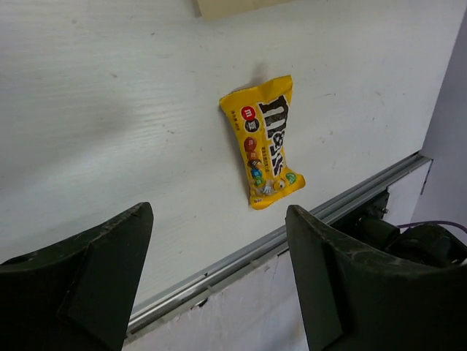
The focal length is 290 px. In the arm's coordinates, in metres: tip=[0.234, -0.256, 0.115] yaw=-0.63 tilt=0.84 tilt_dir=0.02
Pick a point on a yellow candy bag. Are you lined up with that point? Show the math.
Yellow candy bag: at (257, 110)
Spot straight below the gripper: (140, 163)
Gap right in the image ~ 0.094 m
Gap up in the image ~ 0.031 m
Image right, in the arm's axes = (cos(yaw), sin(yaw)) = (cos(-0.63), sin(-0.63)) = (0.808, -0.589)
Image up, in the arm's axes = (-sin(yaw), cos(yaw)) = (0.589, 0.808)
Move = gap right * image right + gap up * image up = 0.094 * (0.808, -0.589) + 0.031 * (0.589, 0.808) = (0.094, -0.030) m
New position = tip + move = (0.234, -0.256) + (0.094, -0.030) = (0.328, -0.286) m
Length of the move = sqrt(0.094**2 + (-0.030)**2) = 0.099 m
Lined up (within 0.02 m)? 0.099 >= 0.02, so no
